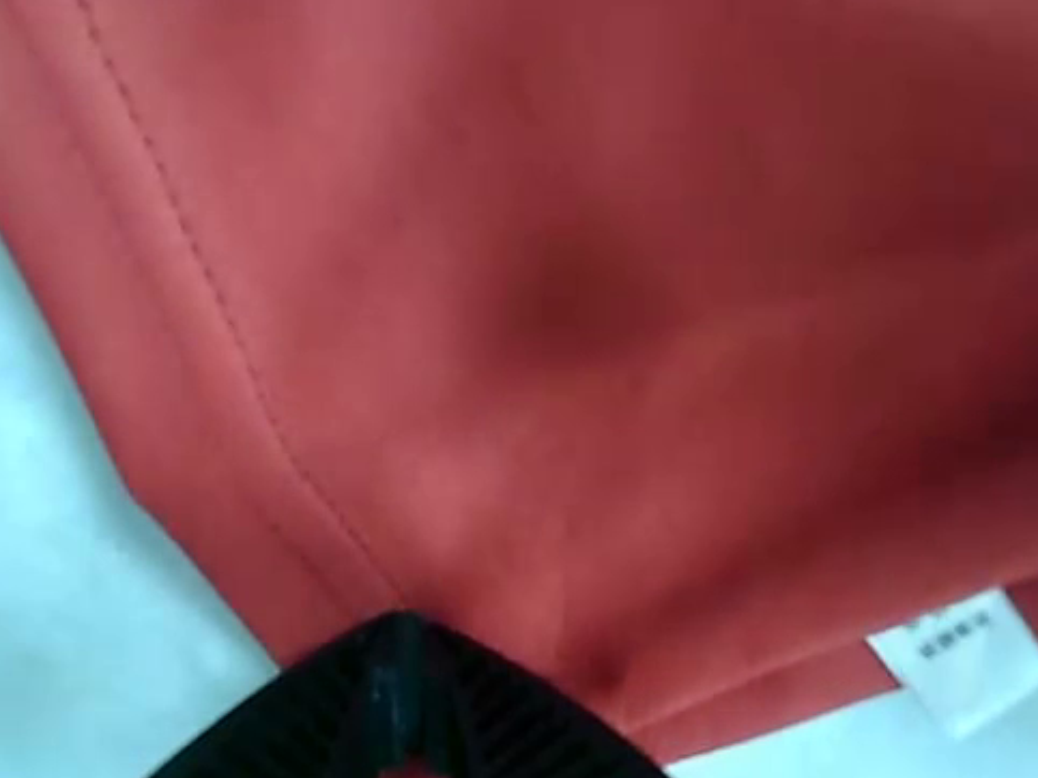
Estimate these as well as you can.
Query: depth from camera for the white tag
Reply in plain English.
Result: 12.4 centimetres from the camera.
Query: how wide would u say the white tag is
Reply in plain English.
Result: Around 1.6 centimetres, I'd say.
